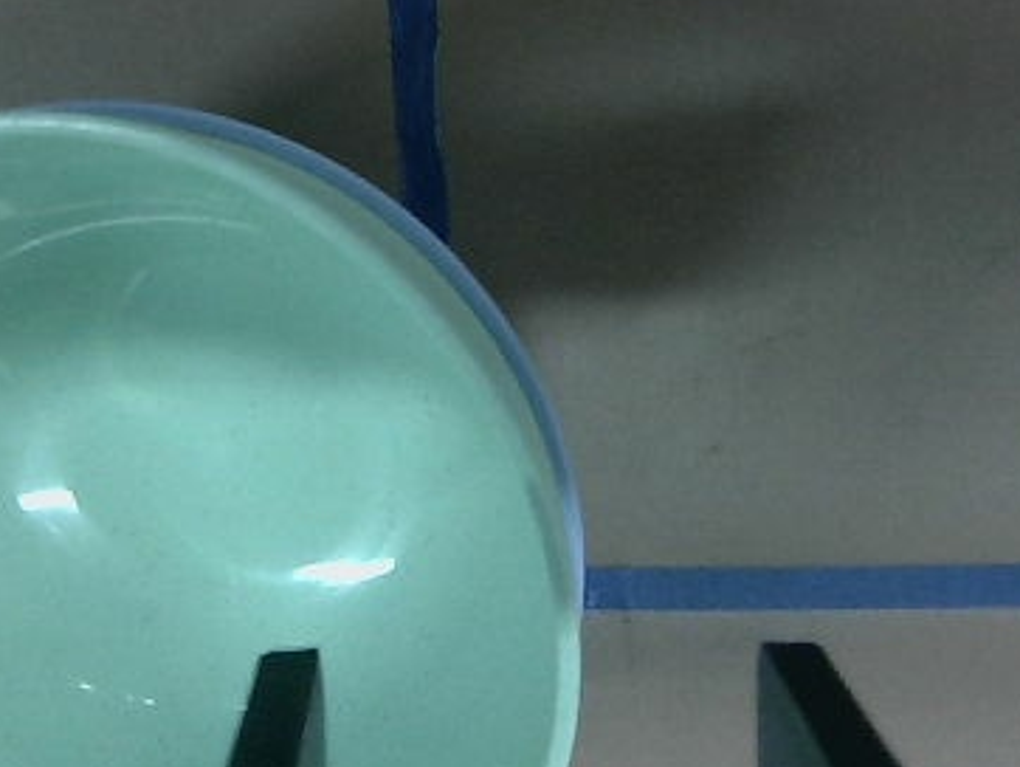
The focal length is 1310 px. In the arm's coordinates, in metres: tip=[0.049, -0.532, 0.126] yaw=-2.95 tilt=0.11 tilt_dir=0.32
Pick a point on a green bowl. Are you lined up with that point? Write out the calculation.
Green bowl: at (80, 410)
Going straight down, the gripper lands at: (548, 577)
Error right in the image ≈ -0.100 m
Error up in the image ≈ 0.010 m
Image right, in the arm's axes = (cos(yaw), sin(yaw)) = (cos(-2.95), sin(-2.95)) = (-0.982, -0.190)
Image up, in the arm's axes = (-sin(yaw), cos(yaw)) = (0.190, -0.982)
Move = error right × image right + error up × image up = -0.100 × (-0.982, -0.190) + 0.010 × (0.190, -0.982) = (0.100, 0.009) m
New position = tip + move = (0.049, -0.532) + (0.100, 0.009) = (0.149, -0.523) m
Distance to move = √(0.100² + 0.009²) = 0.100 m
Lined up (within 0.02 m)? 0.100 ≥ 0.02, so no
